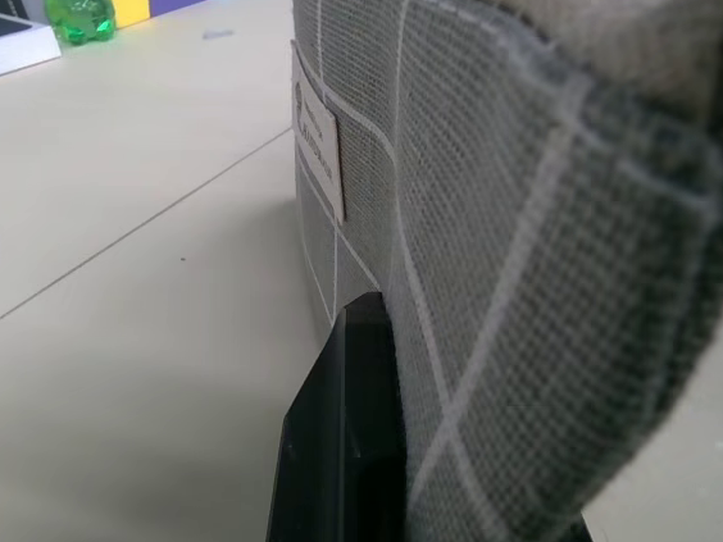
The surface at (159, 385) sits 15 cm from the camera.
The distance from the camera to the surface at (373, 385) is 6 cm.
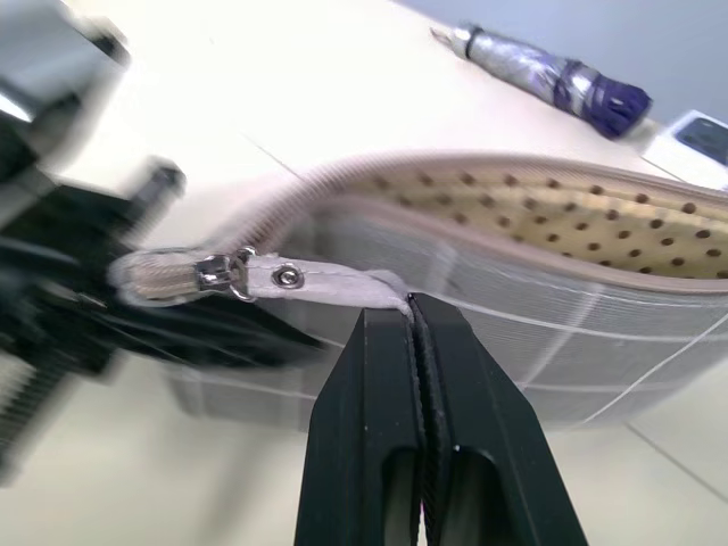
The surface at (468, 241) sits 12 cm from the camera.
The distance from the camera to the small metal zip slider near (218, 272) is 10 cm.
